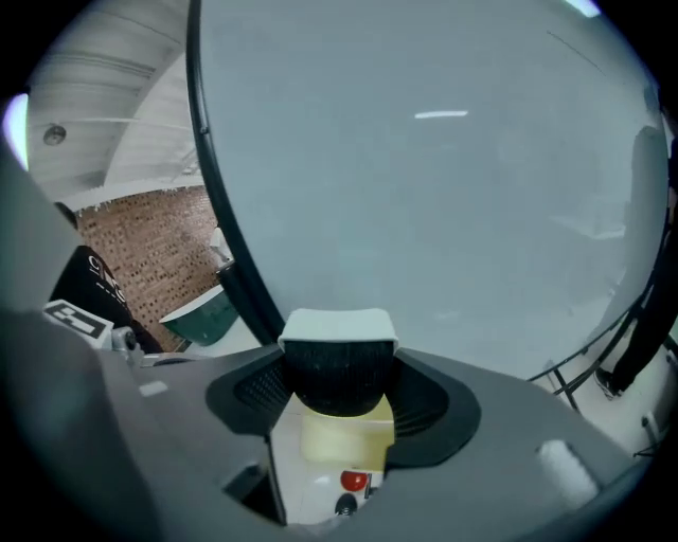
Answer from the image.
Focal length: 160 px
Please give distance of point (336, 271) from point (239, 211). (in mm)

roughly 82 mm

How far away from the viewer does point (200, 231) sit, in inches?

Approximately 98.1 in.

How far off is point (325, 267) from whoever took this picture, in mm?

About 106 mm from the camera.

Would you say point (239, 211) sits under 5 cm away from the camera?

Nope

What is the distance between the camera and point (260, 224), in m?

0.103 m, roughly.

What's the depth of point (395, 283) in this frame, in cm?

It's 10.3 cm away.

